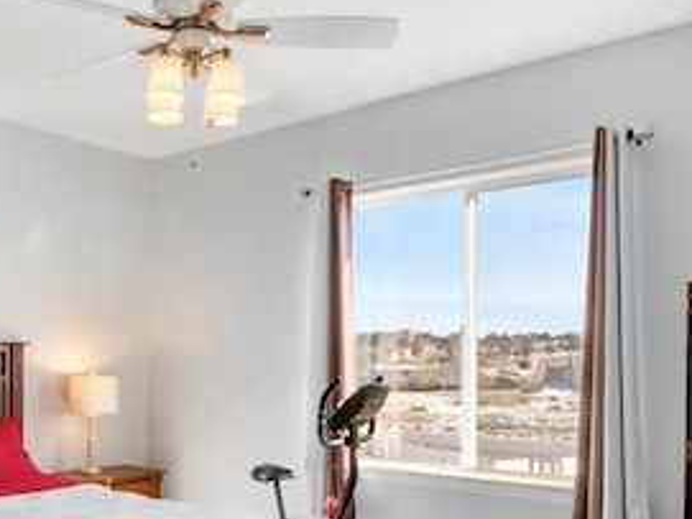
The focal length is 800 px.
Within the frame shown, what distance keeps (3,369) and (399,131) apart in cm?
266

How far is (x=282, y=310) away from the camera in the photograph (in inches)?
191

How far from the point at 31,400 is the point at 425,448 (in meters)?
2.42

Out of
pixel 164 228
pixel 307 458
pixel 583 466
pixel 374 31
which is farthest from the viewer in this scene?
pixel 164 228

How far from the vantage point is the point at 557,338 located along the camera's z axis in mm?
4012

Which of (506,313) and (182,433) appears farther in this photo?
(182,433)

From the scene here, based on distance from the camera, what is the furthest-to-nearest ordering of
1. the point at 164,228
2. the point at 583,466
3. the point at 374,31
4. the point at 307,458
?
the point at 164,228 > the point at 307,458 > the point at 583,466 > the point at 374,31

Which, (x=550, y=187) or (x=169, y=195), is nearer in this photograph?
(x=550, y=187)

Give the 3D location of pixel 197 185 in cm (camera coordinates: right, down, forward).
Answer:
(-101, -48, 542)

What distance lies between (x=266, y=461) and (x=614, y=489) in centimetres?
209

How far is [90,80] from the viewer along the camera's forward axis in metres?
4.15

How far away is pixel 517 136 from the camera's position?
13.5 feet

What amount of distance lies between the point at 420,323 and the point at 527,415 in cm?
78

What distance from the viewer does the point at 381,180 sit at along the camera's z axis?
4.53 metres

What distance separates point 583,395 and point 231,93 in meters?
2.06

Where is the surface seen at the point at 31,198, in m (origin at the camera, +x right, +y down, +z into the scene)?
(-1.96, -0.38, 4.90)

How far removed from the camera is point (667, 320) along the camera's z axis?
11.8 feet

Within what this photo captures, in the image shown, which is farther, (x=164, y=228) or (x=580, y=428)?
(x=164, y=228)

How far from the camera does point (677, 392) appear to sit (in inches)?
139

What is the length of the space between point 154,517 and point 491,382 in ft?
6.19

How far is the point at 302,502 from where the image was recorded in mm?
4632

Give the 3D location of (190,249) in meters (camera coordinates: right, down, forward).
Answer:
(-1.06, -0.06, 5.38)

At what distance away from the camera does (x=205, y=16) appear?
104 inches
